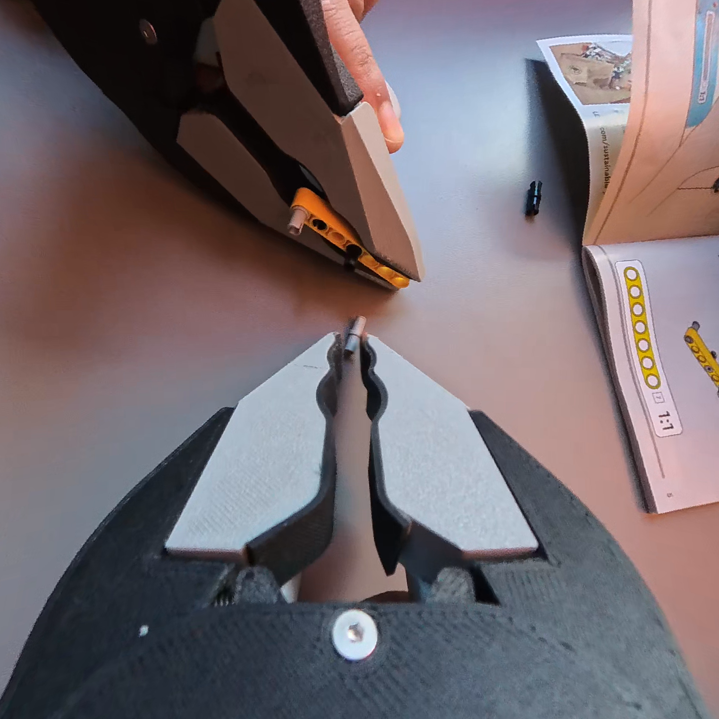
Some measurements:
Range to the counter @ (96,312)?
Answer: 15.1 centimetres.
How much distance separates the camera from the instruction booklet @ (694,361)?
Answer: 17.3 centimetres.
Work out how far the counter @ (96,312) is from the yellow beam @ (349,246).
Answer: 10.4 centimetres.
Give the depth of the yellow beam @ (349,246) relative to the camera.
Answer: 14.5 centimetres.
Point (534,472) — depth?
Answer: 7.8 centimetres.
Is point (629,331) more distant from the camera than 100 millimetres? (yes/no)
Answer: Yes.
